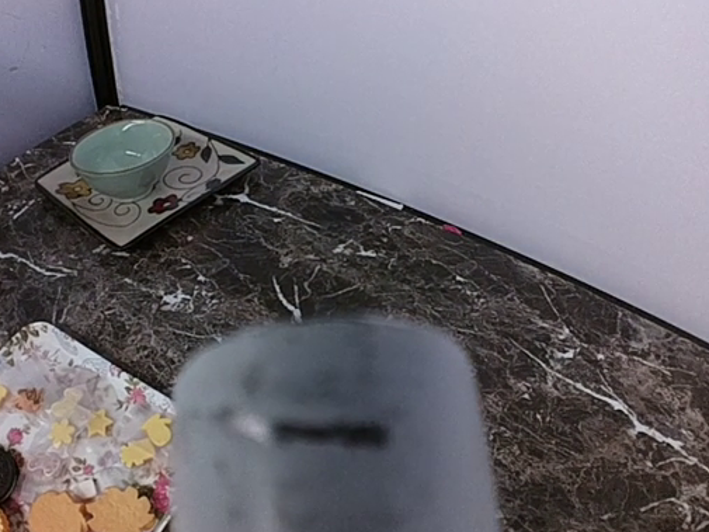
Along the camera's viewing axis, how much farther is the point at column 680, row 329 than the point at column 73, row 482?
Looks like 186 mm.
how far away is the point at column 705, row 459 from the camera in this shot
Depth: 336 mm.
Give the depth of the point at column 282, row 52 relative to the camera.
The depth is 533 mm.
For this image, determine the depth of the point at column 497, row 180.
Depth: 500 mm.
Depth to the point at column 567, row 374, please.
About 398 mm from the camera.
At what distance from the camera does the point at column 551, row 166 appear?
That's 460 mm.
